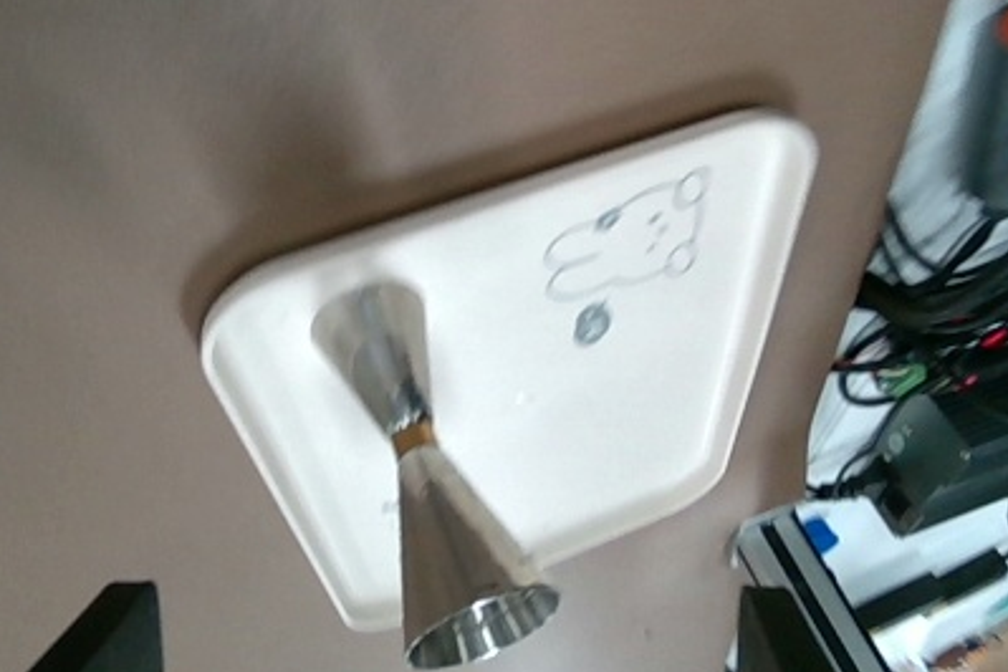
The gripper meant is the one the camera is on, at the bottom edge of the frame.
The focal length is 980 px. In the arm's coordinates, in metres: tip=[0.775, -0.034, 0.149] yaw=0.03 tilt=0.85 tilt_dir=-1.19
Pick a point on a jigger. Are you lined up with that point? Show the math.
Jigger: pixel (430, 504)
Going straight down, the gripper lands at: (245, 102)
Gap right in the image ≈ 0.015 m
Gap up in the image ≈ -0.095 m
Image right, in the arm's axes = (cos(yaw), sin(yaw)) = (cos(0.03), sin(0.03)) = (1.000, 0.030)
Image up, in the arm's axes = (-sin(yaw), cos(yaw)) = (-0.030, 1.000)
Move = gap right × image right + gap up × image up = 0.015 × (1.000, 0.030) + (-0.095) × (-0.030, 1.000) = (0.018, -0.095) m
Target = tip + move = (0.775, -0.034) + (0.018, -0.095) = (0.793, -0.129) m
Length of the move = √(0.018² + (-0.095)²) = 0.097 m
Lined up (within 0.02 m)? 0.097 ≥ 0.02, so no
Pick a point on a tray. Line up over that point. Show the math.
Tray: pixel (706, 291)
Going straight down, the gripper lands at: (245, 102)
Gap right in the image ≈ 0.160 m
Gap up in the image ≈ -0.157 m
Image right, in the arm's axes = (cos(yaw), sin(yaw)) = (cos(0.03), sin(0.03)) = (1.000, 0.030)
Image up, in the arm's axes = (-sin(yaw), cos(yaw)) = (-0.030, 1.000)
Move = gap right × image right + gap up × image up = 0.160 × (1.000, 0.030) + (-0.157) × (-0.030, 1.000) = (0.165, -0.152) m
Target = tip + move = (0.775, -0.034) + (0.165, -0.152) = (0.940, -0.186) m
Length of the move = √(0.165² + (-0.152)²) = 0.224 m
Already lined up (within 0.02 m)? 0.224 ≥ 0.02, so no
